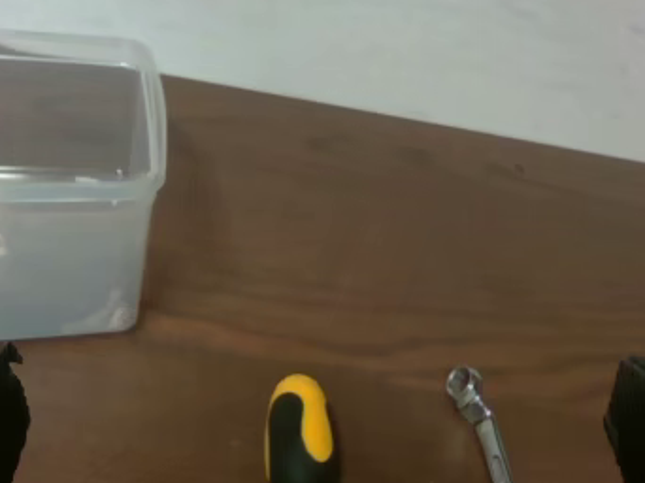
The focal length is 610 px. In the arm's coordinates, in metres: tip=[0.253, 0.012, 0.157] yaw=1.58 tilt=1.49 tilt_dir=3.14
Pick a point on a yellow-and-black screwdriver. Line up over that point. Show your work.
Yellow-and-black screwdriver: at (300, 449)
Where the gripper would land: below the picture
Offset right in the picture ≈ 0.015 m
Offset up in the picture ≈ 0.099 m
Picture right, in the arm's axes = (cos(yaw), sin(yaw)) = (cos(1.58), sin(1.58)) = (-0.009, 1.000)
Picture up, in the arm's axes = (-sin(yaw), cos(yaw)) = (-1.000, -0.009)
Move = offset right × picture right + offset up × picture up = 0.015 × (-0.009, 1.000) + 0.099 × (-1.000, -0.009) = (-0.099, 0.014) m
Goal = tip + move = (0.253, 0.012) + (-0.099, 0.014) = (0.154, 0.026) m
Distance to move = √((-0.099)² + 0.014²) = 0.100 m
Lined up already (within 0.02 m)? 0.100 ≥ 0.02, so no
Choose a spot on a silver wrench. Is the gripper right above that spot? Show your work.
Silver wrench: at (485, 436)
Where the gripper would land: below the picture
Offset right in the picture ≈ 0.110 m
Offset up in the picture ≈ 0.138 m
Picture right, in the arm's axes = (cos(yaw), sin(yaw)) = (cos(1.58), sin(1.58)) = (-0.009, 1.000)
Picture up, in the arm's axes = (-sin(yaw), cos(yaw)) = (-1.000, -0.009)
Move = offset right × picture right + offset up × picture up = 0.110 × (-0.009, 1.000) + 0.138 × (-1.000, -0.009) = (-0.139, 0.109) m
Goal = tip + move = (0.253, 0.012) + (-0.139, 0.109) = (0.114, 0.121) m
Distance to move = √((-0.139)² + 0.109²) = 0.177 m
Lined up (within 0.02 m)? 0.177 ≥ 0.02, so no
